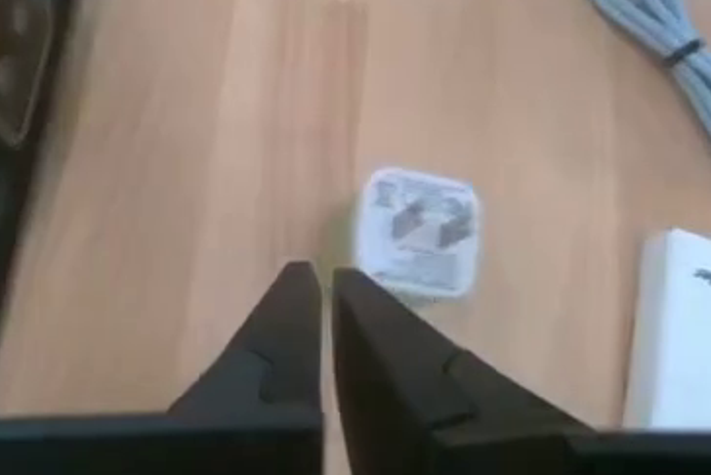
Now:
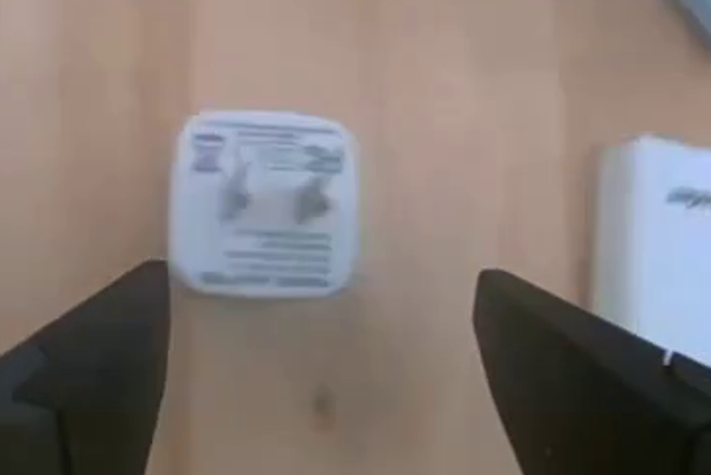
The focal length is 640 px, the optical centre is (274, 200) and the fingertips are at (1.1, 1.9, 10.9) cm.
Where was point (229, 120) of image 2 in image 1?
[400, 175]
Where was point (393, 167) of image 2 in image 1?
[501, 222]
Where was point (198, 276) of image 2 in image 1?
[374, 273]
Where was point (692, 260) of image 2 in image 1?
[710, 322]
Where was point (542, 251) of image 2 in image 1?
[599, 298]
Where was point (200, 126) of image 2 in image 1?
[381, 176]
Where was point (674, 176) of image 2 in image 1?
[699, 261]
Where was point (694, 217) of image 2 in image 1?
out of view
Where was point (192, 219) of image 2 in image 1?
[371, 236]
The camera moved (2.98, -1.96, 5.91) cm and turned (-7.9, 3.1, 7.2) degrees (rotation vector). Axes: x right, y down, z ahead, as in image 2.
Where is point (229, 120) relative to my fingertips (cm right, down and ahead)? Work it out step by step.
Same point in image 1: (400, 175)
Lens distortion: small
Without the rotation = (400, 175) rotated by (7.9, -3.1, -7.2) degrees = (356, 73)
Disparity in x = 356 - 229 = 127 px
Pixels from centre = 356 - 274 = 82 px
Depth = (focal length * move right - pixels from centre * move ahead) / disparity = (640 * 2.98 - 82 * 5.91) / 127 = (1907.2 - 484.62) / 127 = 1422.58 / 127 = 11.2 cm
Right of the camera = (x - centre x) * depth / focal length = (229 - 274) * 11.2 / 640 = -0.8 cm
Down from the camera = (y - centre y) * depth / focal length = (120 - 200) * 11.2 / 640 = -1.4 cm
Offset = (right, down, depth) - fingertips = (-0.8, -1.4, 11.2) - (1.1, 1.9, 10.9) = (-1.9, -3.3, 0.3) cm
Is that point where the fingertips would close? no
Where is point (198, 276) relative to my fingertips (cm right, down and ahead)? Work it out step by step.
Same point in image 1: (374, 273)
Lens distortion: small
Without the rotation = (374, 273) rotated by (7.9, -3.1, -7.2) degrees = (341, 174)
Disparity in x = 341 - 198 = 143 px
Pixels from centre = 341 - 274 = 67 px
Depth = (focal length * move right - pixels from centre * move ahead) / disparity = (640 * 2.98 - 67 * 5.91) / 143 = (1907.2 - 395.97) / 143 = 1511.23 / 143 = 10.6 cm
Right of the camera = (x - centre x) * depth / focal length = (198 - 274) * 10.6 / 640 = -1.3 cm
Down from the camera = (y - centre y) * depth / focal length = (276 - 200) * 10.6 / 640 = 1.3 cm
Offset = (right, down, depth) - fingertips = (-1.3, 1.3, 10.6) - (1.1, 1.9, 10.9) = (-2.4, -0.6, -0.3) cm
Is that point where the fingertips would close? maybe
